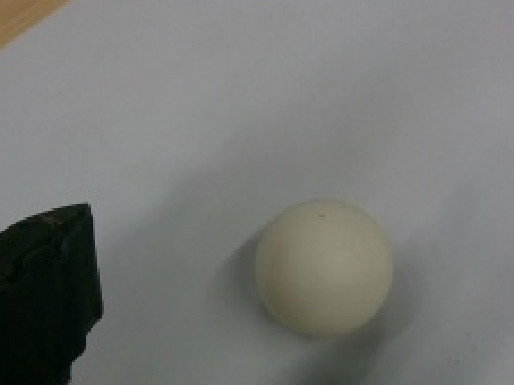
Where along the depth axis is the white table sheet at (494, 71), counting from the camera?
A: 0.195 meters
B: 0.414 meters
C: 0.091 meters
D: 0.881 meters
=> A: 0.195 meters
Find the depth of the cream ball.
A: 0.087 meters
B: 0.128 meters
=> B: 0.128 meters
Could you tell me the width of the cream ball?
A: 0.038 meters
B: 0.081 meters
=> A: 0.038 meters
